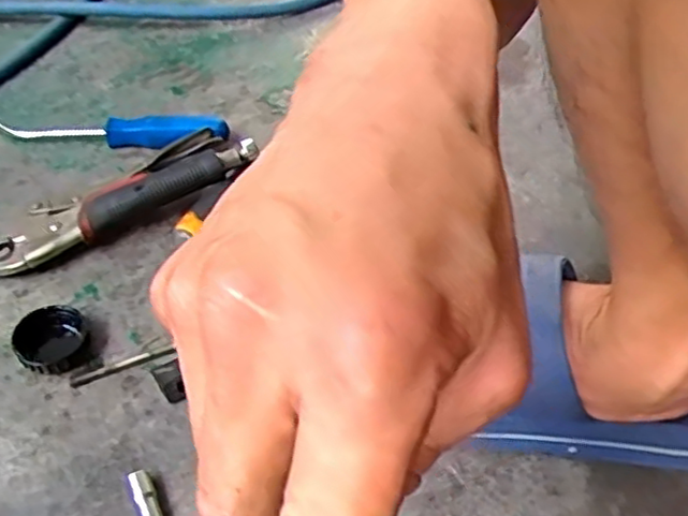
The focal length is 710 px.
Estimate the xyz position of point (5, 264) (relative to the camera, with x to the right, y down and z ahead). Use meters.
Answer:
(-0.230, 0.004, 0.479)

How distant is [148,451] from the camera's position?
0.412 m

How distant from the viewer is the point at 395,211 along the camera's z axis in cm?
14.6

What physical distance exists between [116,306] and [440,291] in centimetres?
38.6

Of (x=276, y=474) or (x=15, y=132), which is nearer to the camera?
(x=276, y=474)

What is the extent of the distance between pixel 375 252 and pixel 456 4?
0.309 ft

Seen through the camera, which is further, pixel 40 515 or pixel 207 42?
pixel 207 42

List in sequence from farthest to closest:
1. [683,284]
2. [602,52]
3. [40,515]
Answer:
[40,515] > [683,284] > [602,52]

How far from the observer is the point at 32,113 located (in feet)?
2.004

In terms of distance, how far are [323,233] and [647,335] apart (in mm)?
257

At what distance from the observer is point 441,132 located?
0.549ft

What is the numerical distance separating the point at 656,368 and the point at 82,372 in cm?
33.2

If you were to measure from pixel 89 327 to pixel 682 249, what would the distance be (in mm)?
353

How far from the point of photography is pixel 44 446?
0.409 m

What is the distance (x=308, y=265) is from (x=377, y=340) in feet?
0.075

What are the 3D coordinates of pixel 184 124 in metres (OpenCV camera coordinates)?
(-0.131, -0.109, 0.577)

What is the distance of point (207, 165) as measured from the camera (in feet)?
1.755

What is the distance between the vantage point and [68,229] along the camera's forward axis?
1.614 feet

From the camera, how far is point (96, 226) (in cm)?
50.0

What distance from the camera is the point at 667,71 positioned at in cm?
18.7

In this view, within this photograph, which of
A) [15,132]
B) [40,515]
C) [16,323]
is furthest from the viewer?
[15,132]

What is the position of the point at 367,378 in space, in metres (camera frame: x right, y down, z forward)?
(0.004, 0.021, 0.126)

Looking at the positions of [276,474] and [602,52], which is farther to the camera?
[602,52]
